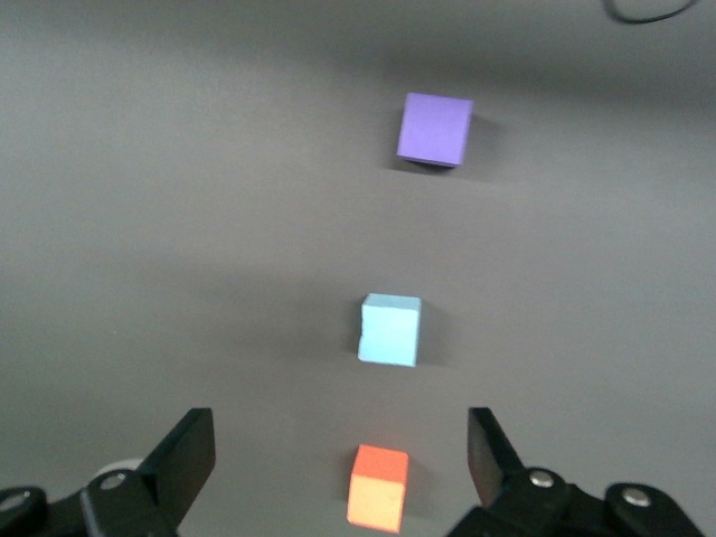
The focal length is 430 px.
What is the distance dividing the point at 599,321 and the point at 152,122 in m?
0.57

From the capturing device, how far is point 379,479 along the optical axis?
1.596ft

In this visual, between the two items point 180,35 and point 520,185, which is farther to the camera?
point 180,35

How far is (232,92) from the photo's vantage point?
1.636 ft

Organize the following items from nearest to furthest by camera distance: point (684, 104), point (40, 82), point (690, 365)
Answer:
point (684, 104) → point (690, 365) → point (40, 82)

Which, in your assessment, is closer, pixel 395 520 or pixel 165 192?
pixel 395 520

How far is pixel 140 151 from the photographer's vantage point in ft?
1.73

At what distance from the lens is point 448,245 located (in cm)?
49.0

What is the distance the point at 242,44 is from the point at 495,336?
44.1 cm

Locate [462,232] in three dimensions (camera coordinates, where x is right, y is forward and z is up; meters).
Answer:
(0.114, 0.484, 0.043)

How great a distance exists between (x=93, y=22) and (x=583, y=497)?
65.3cm

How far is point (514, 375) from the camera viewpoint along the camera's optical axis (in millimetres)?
502

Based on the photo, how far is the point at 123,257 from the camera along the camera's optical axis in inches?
21.89

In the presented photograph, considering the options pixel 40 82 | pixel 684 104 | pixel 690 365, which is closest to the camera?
pixel 684 104

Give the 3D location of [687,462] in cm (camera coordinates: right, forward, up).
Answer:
(37.0, 48.7, -21.8)

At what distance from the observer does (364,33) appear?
0.47 m

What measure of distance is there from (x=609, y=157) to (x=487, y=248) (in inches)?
6.10

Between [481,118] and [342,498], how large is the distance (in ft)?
1.63

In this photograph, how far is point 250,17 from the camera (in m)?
0.48

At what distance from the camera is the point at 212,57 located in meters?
0.50

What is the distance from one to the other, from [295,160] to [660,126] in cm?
38.6

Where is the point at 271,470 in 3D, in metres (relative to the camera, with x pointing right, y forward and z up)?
(-0.119, 0.574, -0.267)

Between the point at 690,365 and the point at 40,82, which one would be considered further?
the point at 40,82
